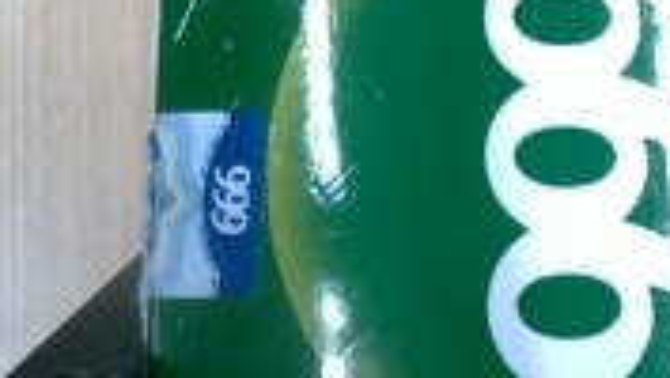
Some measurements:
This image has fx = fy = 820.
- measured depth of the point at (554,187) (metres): 0.072
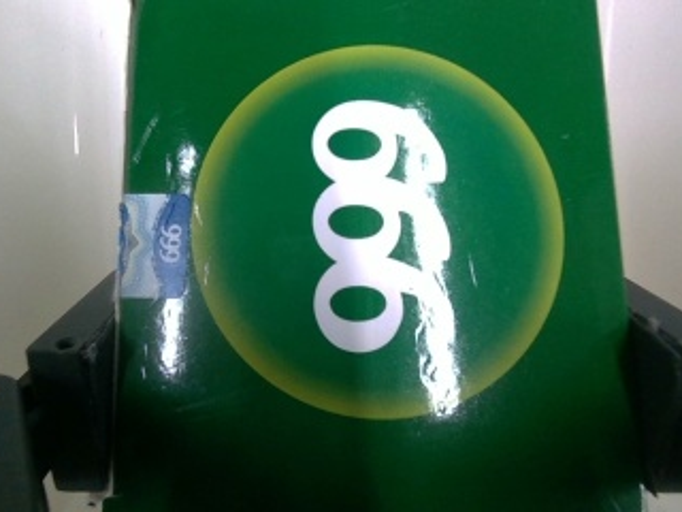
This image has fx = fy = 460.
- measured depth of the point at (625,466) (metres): 0.075
